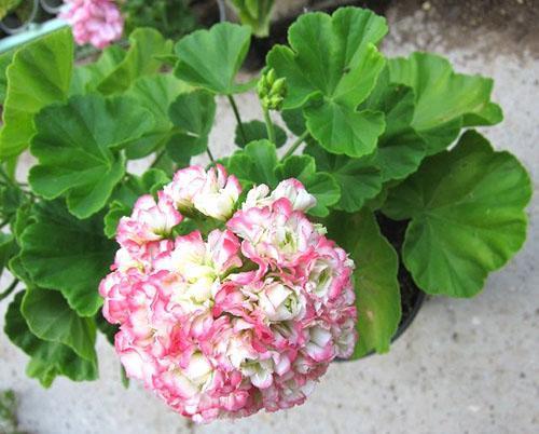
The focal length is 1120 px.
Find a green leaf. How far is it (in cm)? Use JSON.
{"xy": [463, 215], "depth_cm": 54.6}
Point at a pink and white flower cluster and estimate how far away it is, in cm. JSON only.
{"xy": [229, 297], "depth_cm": 41.3}
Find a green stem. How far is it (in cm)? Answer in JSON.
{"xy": [237, 117], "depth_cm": 53.2}
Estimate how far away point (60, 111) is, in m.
0.526
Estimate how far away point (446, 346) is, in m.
0.666
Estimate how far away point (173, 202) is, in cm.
44.7
